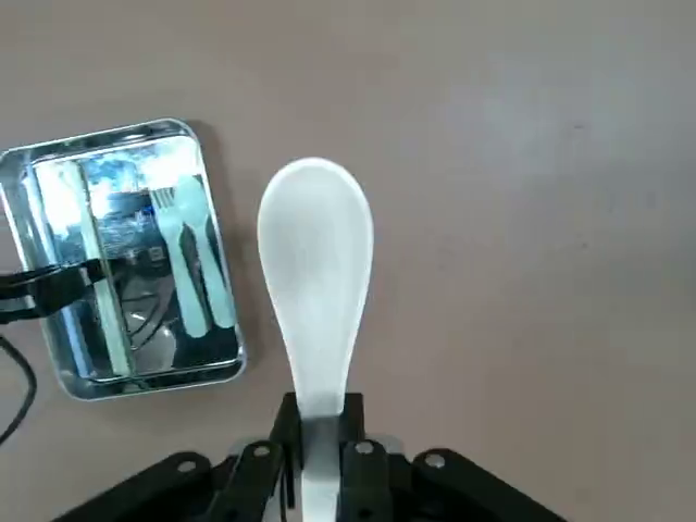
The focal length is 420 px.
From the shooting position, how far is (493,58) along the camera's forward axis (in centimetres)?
38.3

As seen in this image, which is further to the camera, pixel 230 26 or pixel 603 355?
pixel 603 355

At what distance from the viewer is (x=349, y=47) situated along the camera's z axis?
38.8cm

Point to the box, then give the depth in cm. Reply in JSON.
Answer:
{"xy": [109, 135], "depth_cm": 39.8}

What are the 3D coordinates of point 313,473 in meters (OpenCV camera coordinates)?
(-0.011, 0.067, 0.134)

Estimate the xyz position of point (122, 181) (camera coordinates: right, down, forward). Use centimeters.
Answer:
(-22.8, -8.2, 42.0)

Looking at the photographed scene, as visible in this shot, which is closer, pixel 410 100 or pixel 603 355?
pixel 410 100

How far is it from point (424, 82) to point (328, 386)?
33.7 centimetres

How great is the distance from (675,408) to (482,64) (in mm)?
401

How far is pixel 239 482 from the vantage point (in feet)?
0.31

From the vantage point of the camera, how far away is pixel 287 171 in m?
0.14

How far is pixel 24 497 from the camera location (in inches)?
19.47

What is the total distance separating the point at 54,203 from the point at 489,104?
442 millimetres

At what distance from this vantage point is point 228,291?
426 mm

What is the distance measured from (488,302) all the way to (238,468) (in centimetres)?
36.4

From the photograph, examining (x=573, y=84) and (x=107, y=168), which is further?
(x=107, y=168)

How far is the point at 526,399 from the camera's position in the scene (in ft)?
1.45

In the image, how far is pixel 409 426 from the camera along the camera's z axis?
17.87 inches
